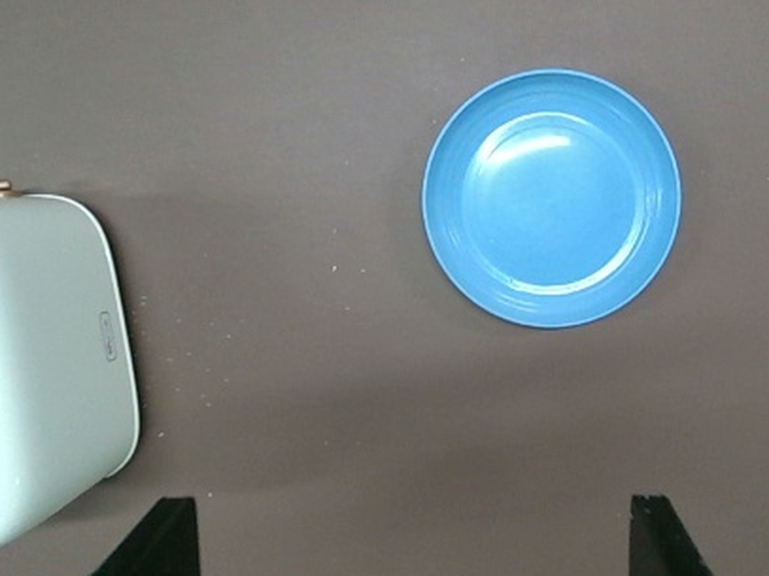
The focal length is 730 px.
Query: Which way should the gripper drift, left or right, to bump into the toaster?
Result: left
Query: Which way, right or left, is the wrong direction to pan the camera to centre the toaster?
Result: right
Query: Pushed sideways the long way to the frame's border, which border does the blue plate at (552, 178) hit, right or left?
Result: left
